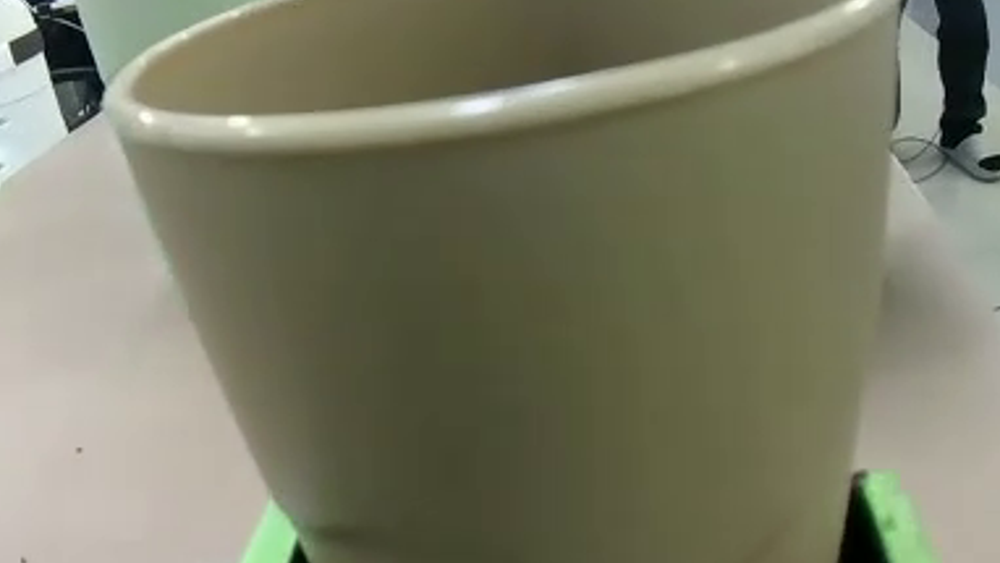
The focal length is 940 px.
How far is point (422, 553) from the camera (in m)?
0.08
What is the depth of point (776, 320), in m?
0.07
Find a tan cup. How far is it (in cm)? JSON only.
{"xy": [519, 213], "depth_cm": 6.2}
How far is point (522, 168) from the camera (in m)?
0.06
